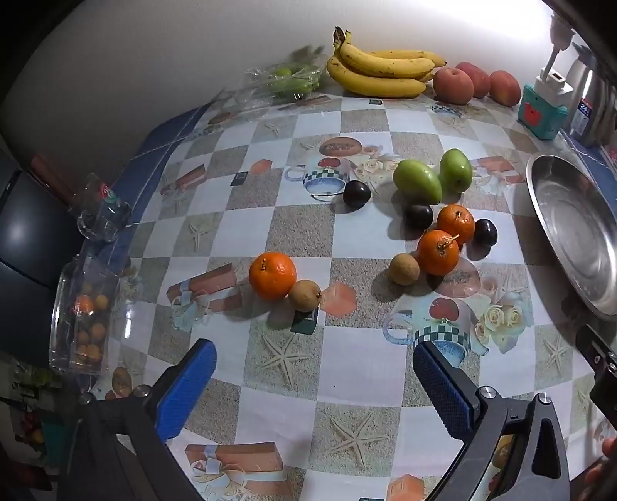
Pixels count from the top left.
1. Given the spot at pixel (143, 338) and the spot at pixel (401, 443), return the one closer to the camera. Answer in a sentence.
Of the spot at pixel (143, 338) and the spot at pixel (401, 443), the camera is closer to the spot at pixel (401, 443).
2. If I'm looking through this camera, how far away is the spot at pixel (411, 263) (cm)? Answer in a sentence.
Along the camera's viewing axis, the spot at pixel (411, 263) is 16.9 centimeters out.
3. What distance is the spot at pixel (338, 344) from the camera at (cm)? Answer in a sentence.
The range from the camera to the spot at pixel (338, 344) is 17.9 centimeters.
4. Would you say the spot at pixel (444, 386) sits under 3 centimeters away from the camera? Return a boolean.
false
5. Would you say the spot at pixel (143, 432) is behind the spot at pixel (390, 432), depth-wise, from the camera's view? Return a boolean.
false
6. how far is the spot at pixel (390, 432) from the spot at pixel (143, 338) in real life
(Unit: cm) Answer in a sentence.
distance from the spot at pixel (143, 338) to the spot at pixel (390, 432) is roughly 27.5 centimeters
